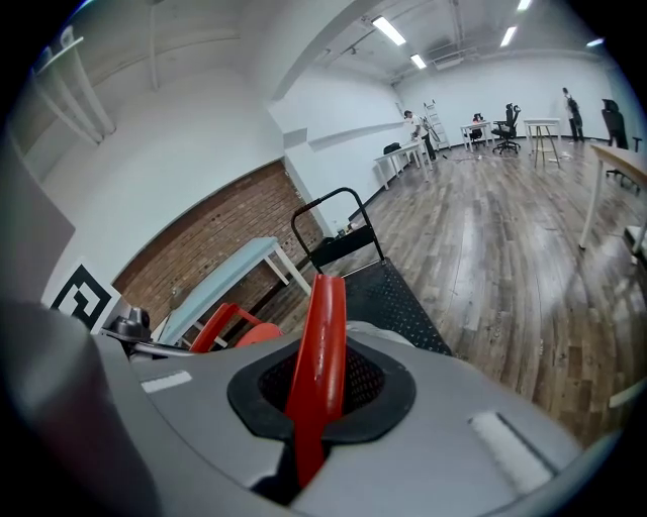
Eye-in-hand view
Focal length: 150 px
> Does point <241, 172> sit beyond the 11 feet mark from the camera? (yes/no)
no
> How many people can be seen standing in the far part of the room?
Two people
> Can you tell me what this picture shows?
A fisheye view over a grey gripper with a red finger shows a large white room with wood flooring, tables, office chairs, a black platform cart and a few people in the background.
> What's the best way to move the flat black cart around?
Push it by its upright handle
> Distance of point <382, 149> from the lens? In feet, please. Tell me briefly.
The distance between the lens and point <382, 149> is 10.4 feet.
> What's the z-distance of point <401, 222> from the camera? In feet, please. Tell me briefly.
The distance between the lens and point <401, 222> is 5.8 feet.
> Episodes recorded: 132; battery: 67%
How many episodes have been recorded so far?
132 episodes
